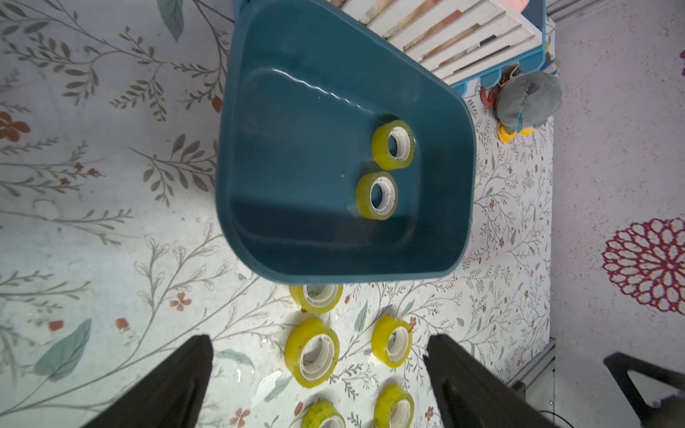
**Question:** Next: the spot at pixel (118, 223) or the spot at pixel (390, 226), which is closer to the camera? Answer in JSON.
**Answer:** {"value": "spot at pixel (118, 223)"}

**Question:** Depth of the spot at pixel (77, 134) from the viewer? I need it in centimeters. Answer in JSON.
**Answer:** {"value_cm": 13.9}

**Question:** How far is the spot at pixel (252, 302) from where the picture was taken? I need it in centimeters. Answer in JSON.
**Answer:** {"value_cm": 19.8}

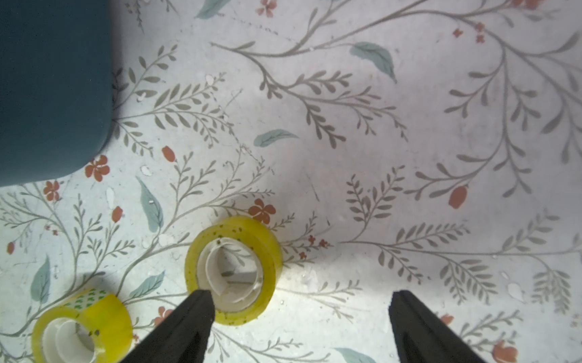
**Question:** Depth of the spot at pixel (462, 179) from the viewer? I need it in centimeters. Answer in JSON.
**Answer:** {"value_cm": 11.1}

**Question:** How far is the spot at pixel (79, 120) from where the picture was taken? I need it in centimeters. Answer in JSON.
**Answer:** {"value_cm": 11.7}

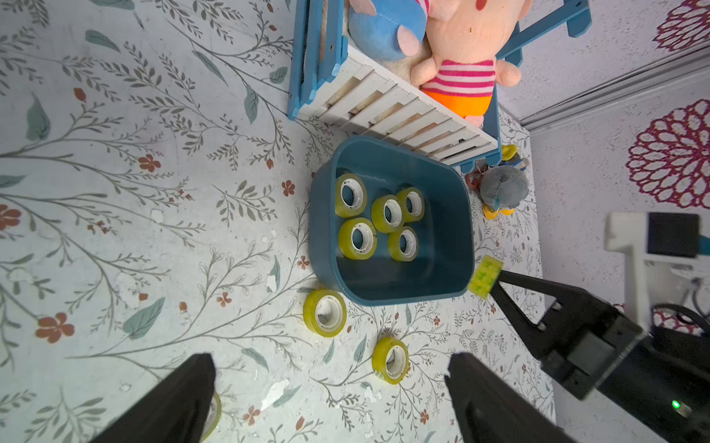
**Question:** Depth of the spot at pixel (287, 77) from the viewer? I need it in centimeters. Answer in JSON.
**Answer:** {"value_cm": 30.9}

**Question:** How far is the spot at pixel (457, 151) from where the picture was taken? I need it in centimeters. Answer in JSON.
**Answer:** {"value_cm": 40.8}

